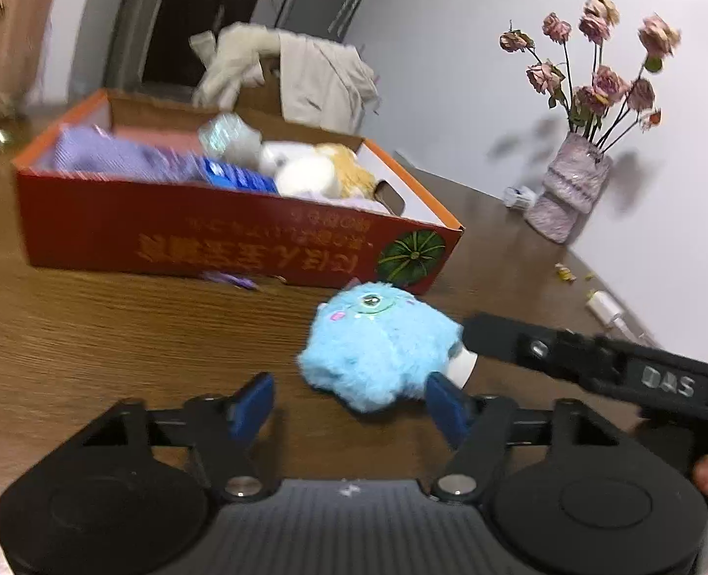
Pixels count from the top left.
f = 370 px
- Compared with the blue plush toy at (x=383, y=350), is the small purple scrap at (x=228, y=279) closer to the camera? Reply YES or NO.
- NO
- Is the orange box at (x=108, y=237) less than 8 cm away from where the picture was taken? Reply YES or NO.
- NO
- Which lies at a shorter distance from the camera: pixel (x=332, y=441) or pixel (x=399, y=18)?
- Pixel (x=332, y=441)
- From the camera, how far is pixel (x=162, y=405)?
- Roughly 15.2 cm
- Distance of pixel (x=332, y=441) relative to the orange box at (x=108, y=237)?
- Roughly 17.5 cm
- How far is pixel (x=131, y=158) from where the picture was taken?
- Roughly 20.7 cm
